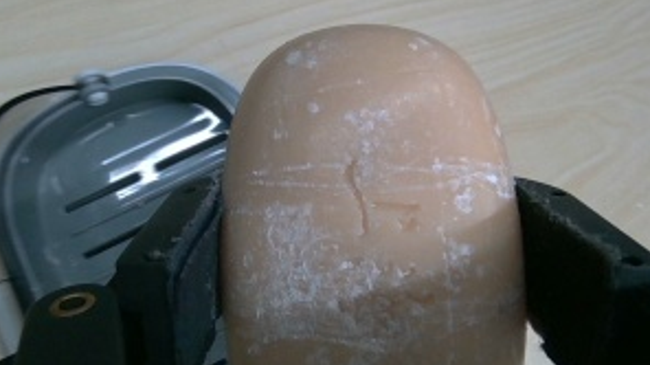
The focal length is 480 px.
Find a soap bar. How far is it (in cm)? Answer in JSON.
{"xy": [374, 295], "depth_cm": 7.3}
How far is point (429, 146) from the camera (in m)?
0.079
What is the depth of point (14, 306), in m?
0.157
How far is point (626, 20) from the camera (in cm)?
33.4
